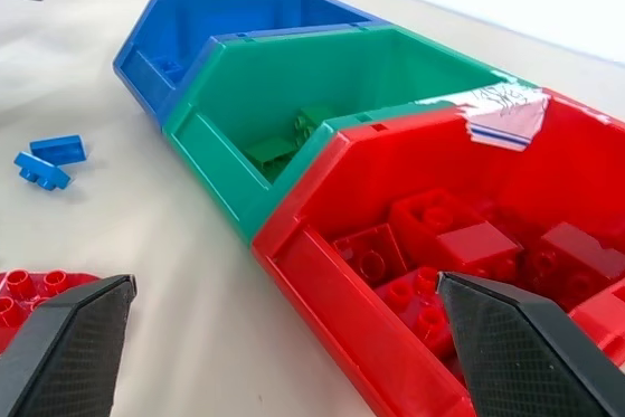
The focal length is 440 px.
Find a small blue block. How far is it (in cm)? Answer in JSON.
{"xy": [39, 171], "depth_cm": 26.5}
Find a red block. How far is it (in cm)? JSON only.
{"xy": [9, 296], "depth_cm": 19.1}
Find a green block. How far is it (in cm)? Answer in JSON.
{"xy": [365, 74], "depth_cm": 31.5}
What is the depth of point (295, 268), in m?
0.19
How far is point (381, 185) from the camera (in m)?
0.20
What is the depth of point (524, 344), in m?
0.07
